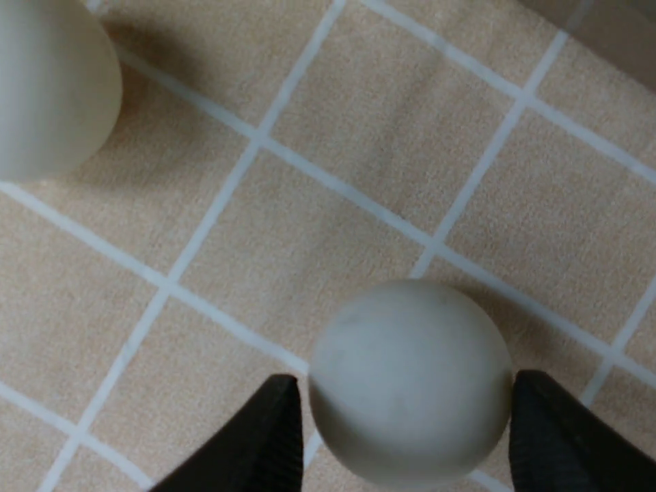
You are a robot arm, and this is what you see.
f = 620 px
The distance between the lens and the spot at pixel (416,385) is 0.105 meters.
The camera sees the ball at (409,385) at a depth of 0.105 meters.
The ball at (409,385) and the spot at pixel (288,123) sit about 0.069 meters from each other.
